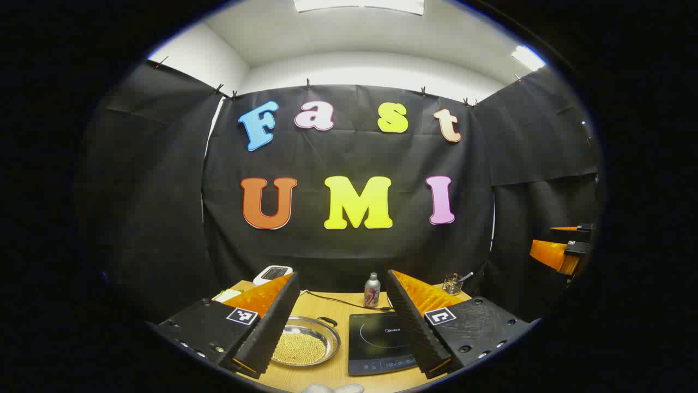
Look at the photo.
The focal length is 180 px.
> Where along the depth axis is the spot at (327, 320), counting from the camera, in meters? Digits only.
0.464
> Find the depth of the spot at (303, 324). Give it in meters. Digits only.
0.371
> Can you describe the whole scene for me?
A gripper with black and orange jaws reaches over a wooden table in a space hung with black curtains, seen through a fisheye lens. On the table are a metal pan holding small yellowish pieces, a black cooktop and a bottle, along with a few other items. Colourful letters on the curtain behind spell "Fast UMI".
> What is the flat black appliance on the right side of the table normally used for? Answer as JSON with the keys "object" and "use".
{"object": "electric cooktop", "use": "heating pots and pans to cook food"}
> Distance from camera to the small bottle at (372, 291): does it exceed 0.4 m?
Yes
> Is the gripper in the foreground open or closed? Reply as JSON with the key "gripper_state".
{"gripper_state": "open"}
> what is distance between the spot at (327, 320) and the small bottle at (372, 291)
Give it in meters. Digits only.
0.201
